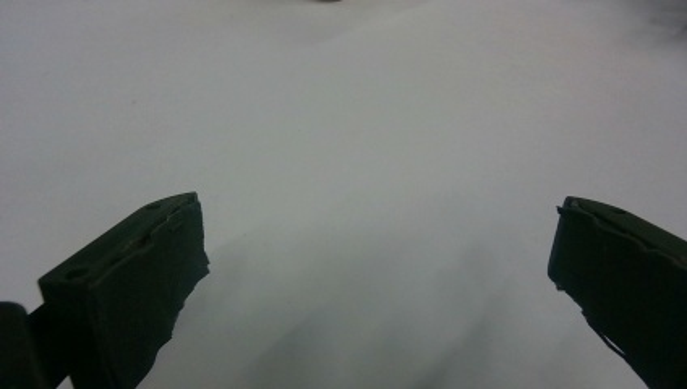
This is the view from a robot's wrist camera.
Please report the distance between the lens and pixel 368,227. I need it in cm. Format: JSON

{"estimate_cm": 14.8}

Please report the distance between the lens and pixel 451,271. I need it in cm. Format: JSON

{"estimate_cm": 13.8}

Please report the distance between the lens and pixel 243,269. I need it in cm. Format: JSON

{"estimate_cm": 13.3}

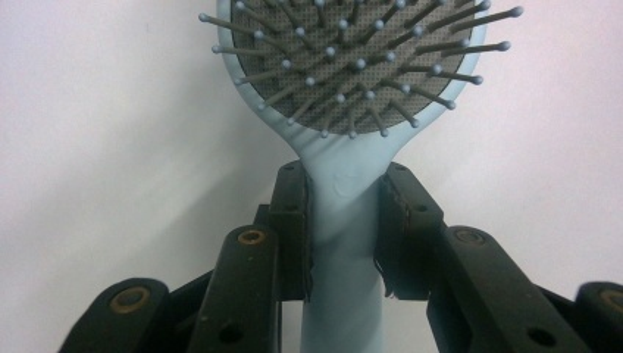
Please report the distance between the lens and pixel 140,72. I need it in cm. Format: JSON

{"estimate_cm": 15.6}

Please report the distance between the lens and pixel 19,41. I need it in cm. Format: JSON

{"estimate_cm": 15.4}

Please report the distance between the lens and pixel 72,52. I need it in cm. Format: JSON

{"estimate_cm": 15.5}

